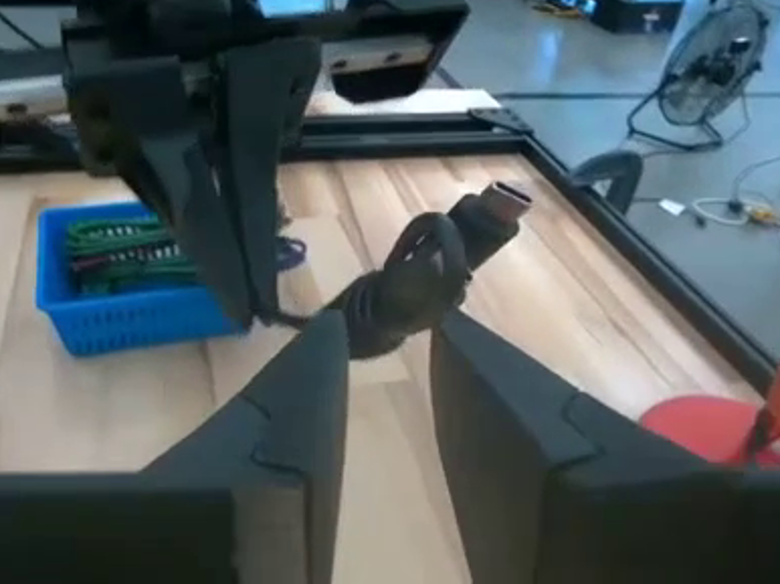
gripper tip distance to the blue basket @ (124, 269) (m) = 0.39
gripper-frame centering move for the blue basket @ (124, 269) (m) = left: 0.16, then down: 0.14
